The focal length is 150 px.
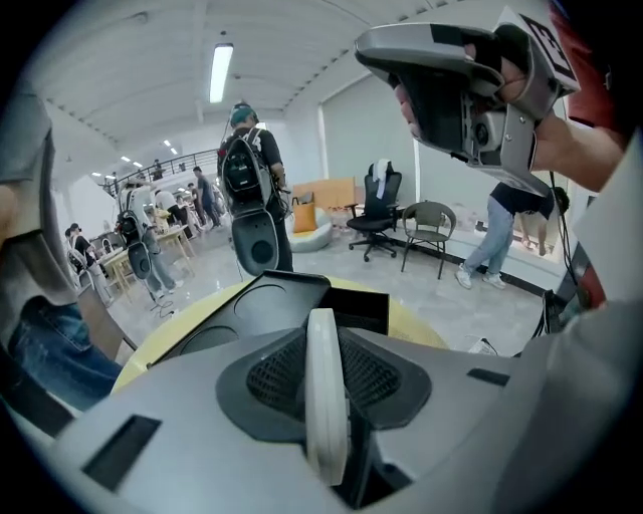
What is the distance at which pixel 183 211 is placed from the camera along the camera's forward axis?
2.95 meters

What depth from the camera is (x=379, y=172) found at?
6.304ft

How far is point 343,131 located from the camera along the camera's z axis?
2.42 meters

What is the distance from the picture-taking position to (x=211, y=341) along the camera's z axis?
150mm

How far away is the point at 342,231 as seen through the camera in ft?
9.46

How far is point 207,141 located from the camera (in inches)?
114.61

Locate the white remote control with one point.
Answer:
(324, 392)

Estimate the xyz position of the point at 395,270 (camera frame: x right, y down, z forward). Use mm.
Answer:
(900, 187, 1718)

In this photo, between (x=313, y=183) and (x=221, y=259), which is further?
(x=313, y=183)

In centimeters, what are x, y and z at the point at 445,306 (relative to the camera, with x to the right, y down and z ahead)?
(112.7, 46.7, 110.8)

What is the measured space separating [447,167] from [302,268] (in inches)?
95.23

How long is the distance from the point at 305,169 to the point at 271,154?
283.4 centimetres

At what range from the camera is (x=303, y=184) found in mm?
3549

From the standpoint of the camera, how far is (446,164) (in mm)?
1496

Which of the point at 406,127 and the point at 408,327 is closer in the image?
the point at 408,327

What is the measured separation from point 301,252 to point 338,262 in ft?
2.19

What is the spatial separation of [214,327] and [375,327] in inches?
9.14

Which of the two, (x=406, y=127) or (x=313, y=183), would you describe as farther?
(x=313, y=183)
